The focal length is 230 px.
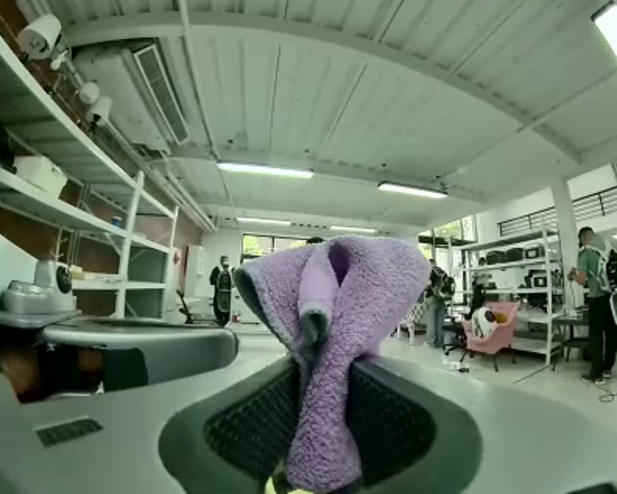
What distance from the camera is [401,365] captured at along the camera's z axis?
0.08 m

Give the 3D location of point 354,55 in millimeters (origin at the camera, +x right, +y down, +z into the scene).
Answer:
(341, -1488, 1473)

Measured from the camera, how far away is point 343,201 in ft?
15.41

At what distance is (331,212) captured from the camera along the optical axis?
5.22 m

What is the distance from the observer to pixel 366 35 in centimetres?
144.1

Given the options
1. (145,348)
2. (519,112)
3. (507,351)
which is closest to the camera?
(145,348)

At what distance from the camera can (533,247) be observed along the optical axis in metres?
2.75

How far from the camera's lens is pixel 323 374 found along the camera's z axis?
9.2 centimetres

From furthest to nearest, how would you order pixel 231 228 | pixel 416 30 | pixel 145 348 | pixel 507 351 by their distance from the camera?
1. pixel 231 228
2. pixel 507 351
3. pixel 416 30
4. pixel 145 348

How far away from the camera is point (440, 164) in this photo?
318.5 cm

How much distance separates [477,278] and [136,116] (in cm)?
565.5

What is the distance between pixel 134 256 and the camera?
107.92 inches

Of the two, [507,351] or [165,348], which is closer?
[165,348]

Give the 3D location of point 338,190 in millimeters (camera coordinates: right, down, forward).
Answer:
(559, -1039, 4224)

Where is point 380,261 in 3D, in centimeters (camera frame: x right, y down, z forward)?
(3.4, 0.7, 10.5)

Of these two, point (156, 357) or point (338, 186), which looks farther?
point (338, 186)

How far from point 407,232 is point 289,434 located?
5759 millimetres

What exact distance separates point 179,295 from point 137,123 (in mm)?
2145

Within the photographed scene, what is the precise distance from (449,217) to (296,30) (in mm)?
4759

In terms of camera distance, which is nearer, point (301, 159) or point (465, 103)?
point (465, 103)

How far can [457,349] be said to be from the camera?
3433mm

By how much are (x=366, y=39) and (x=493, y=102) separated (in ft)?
4.67

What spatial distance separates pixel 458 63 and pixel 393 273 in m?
2.54
